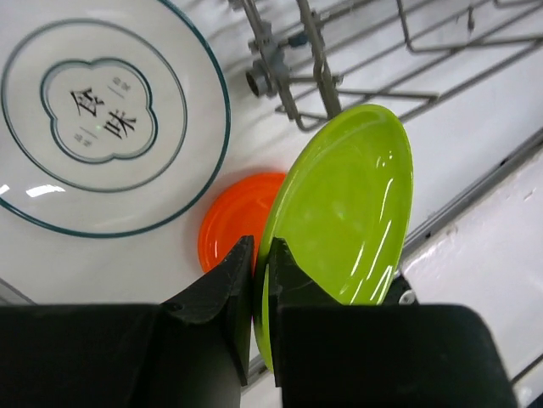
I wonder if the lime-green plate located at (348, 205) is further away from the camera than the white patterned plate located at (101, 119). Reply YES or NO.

NO.

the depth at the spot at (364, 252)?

216 mm.

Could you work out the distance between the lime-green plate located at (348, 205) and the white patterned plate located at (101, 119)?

210 mm.

